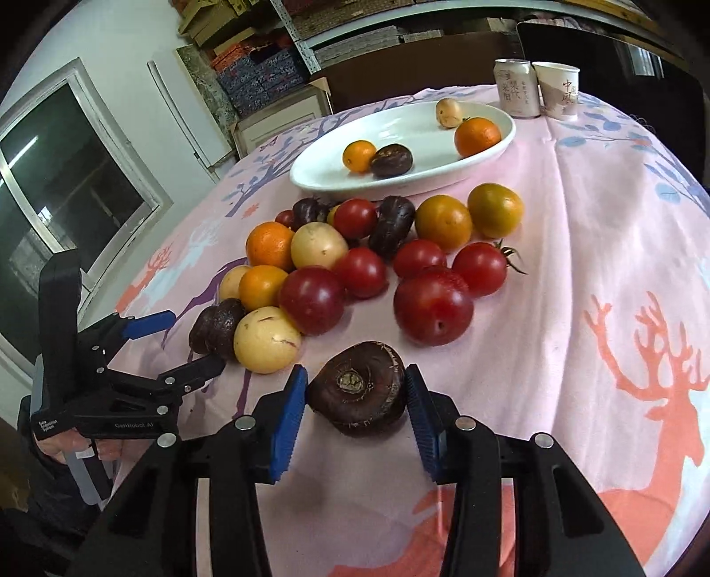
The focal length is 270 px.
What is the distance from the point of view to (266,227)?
0.196 metres

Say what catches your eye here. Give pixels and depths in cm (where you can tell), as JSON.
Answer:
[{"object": "paper cup", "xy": [558, 91]}, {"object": "drink can", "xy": [516, 89]}, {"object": "plate", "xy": [399, 133], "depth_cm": 32.2}, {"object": "dark chestnut", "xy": [357, 385], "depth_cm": 11.3}]

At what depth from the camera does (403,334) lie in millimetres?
147

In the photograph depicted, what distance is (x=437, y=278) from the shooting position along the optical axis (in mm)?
120

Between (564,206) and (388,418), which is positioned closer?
(388,418)

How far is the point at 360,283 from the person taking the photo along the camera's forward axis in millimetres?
162

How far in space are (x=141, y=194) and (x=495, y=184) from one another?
1550mm

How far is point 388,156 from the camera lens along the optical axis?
0.756ft

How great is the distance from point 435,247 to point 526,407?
9.8 centimetres

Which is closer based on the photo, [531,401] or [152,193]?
[531,401]

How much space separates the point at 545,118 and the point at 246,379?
468 mm

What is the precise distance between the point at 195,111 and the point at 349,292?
1.632 metres

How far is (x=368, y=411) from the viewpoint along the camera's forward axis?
4.09 inches

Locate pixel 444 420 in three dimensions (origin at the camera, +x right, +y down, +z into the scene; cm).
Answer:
(2.8, 3.7, 7.7)

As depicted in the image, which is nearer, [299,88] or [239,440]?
[239,440]

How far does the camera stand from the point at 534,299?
0.408 feet

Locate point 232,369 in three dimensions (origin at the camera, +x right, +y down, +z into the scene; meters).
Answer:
(-0.090, 0.048, 0.179)

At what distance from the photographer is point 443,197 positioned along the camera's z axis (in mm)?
156
